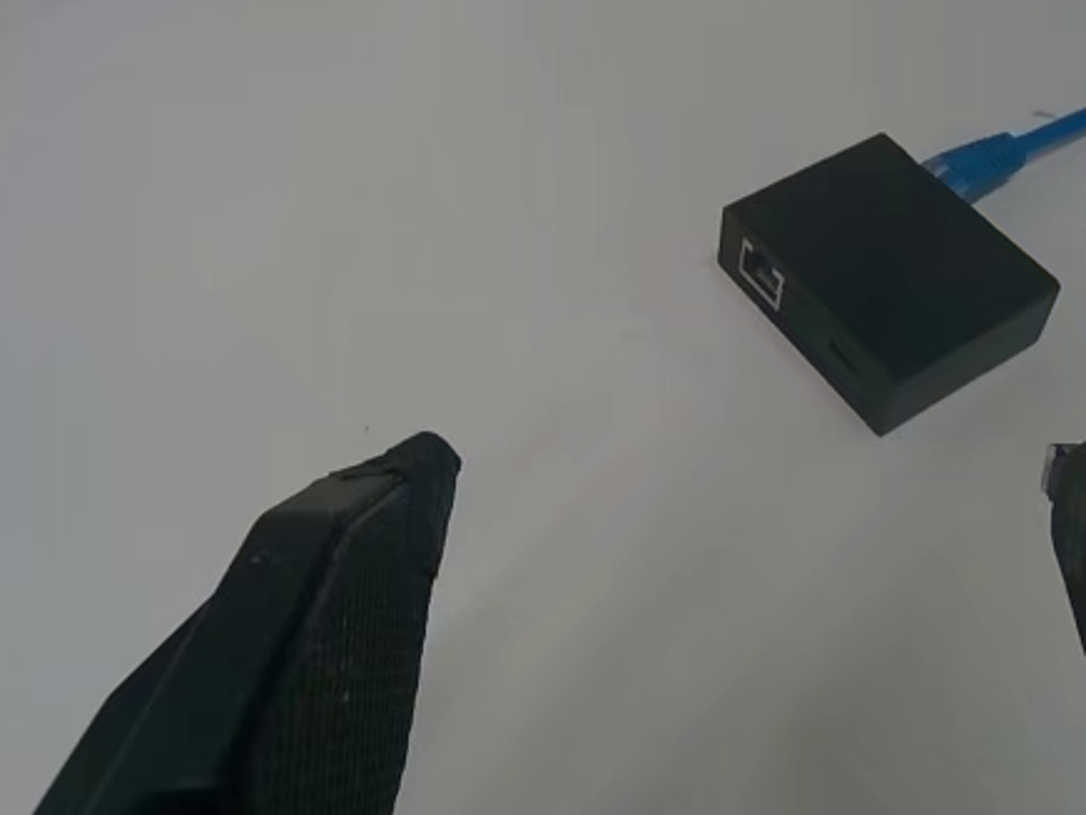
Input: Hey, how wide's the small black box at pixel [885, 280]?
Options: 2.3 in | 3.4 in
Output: 2.3 in
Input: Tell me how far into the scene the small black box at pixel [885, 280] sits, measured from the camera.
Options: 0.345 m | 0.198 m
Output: 0.198 m
